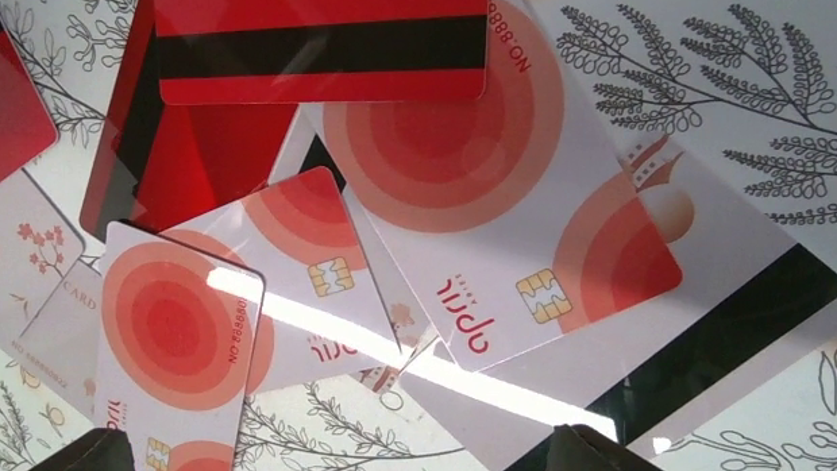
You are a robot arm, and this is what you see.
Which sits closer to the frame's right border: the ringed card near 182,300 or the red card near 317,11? the red card
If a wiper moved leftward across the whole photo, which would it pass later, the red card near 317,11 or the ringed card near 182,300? the ringed card
